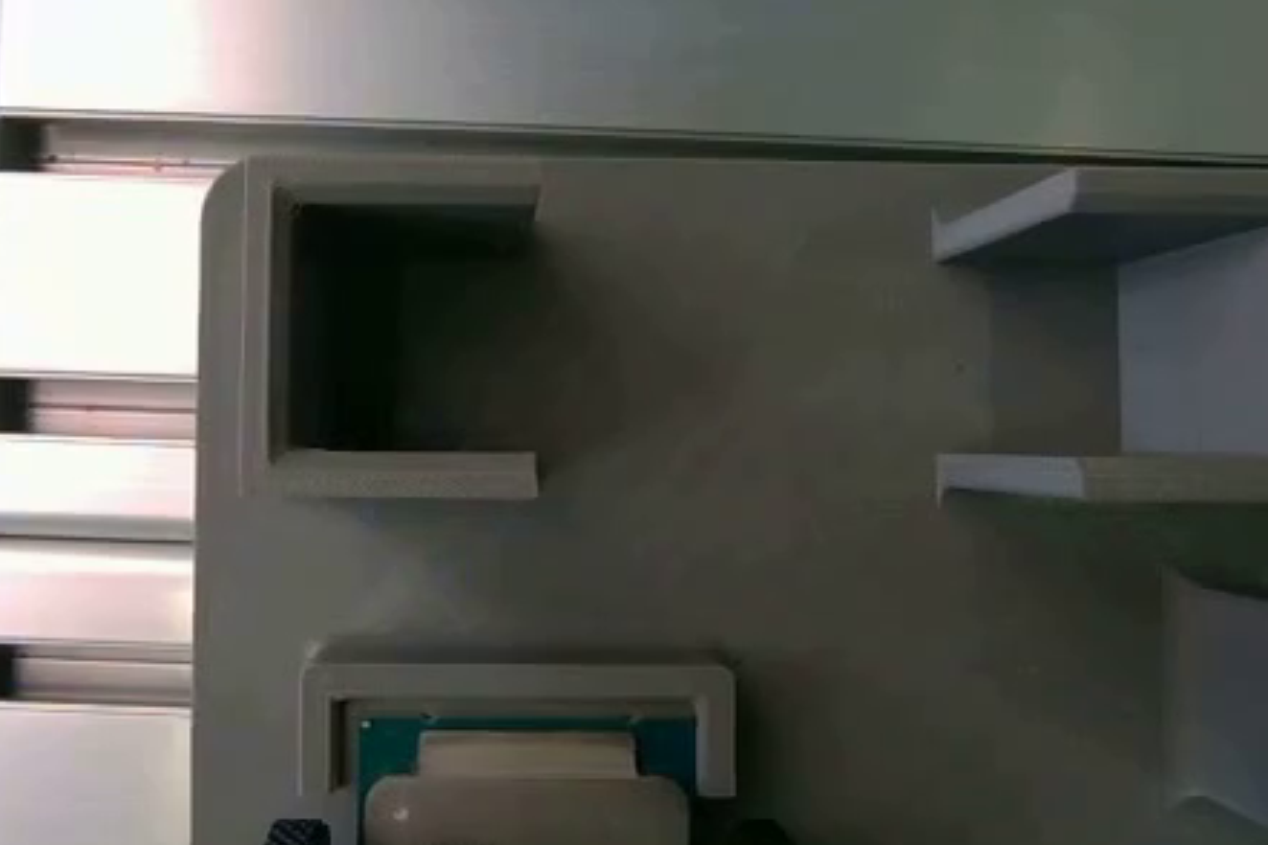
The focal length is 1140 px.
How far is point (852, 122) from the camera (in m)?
0.17
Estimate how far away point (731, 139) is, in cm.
17.3
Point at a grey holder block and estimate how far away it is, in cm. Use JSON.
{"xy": [1232, 265], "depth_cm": 14.1}
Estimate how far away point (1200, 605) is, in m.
0.16
